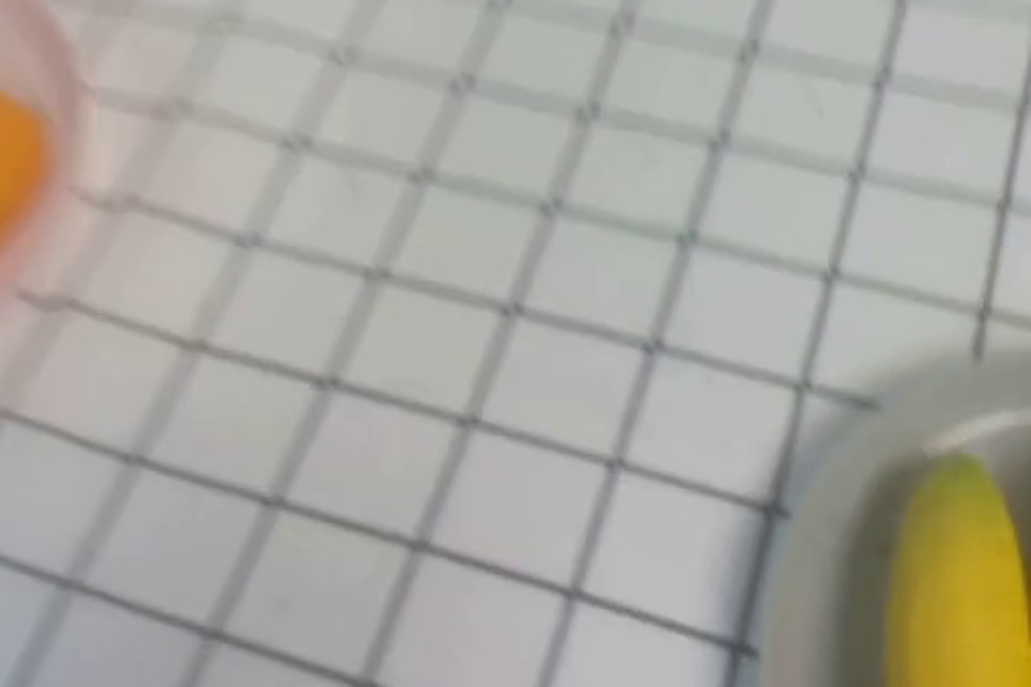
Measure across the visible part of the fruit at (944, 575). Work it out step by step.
Real span ≈ 3.4 cm
Edge pixels: (891, 575), (1023, 575)
Span in pixels = 1023 − 891 = 132 px
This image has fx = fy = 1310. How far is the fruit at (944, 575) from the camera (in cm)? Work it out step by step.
Distance = focal length × real span / span in pixels = 1310 × 3.4 / 132 = 33.7 cm
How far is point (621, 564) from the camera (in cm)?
38.7
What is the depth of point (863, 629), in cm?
36.8
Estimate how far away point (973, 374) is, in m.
0.387
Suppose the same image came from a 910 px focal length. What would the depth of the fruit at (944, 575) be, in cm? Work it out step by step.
Distance = focal length × real span / span in pixels = 910 × 3.4 / 132 = 23.4 cm
